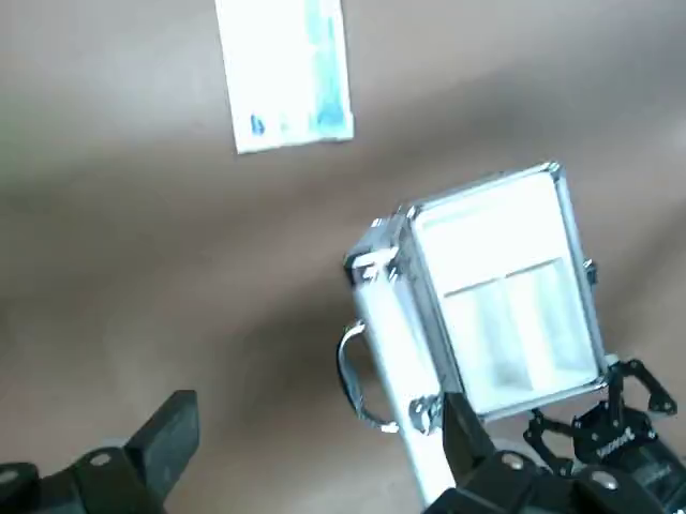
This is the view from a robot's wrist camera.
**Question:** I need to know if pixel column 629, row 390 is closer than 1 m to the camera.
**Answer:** Yes.

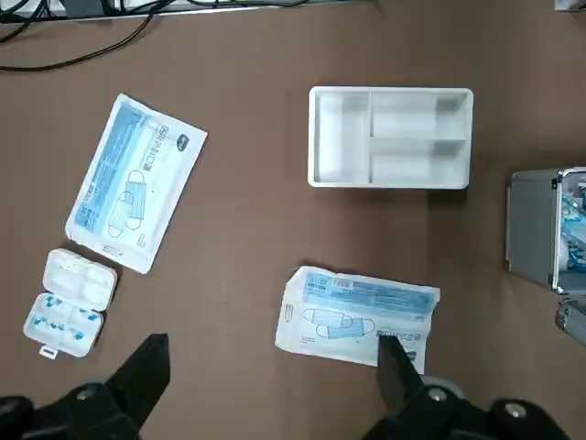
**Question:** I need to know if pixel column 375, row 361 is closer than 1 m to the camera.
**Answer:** Yes.

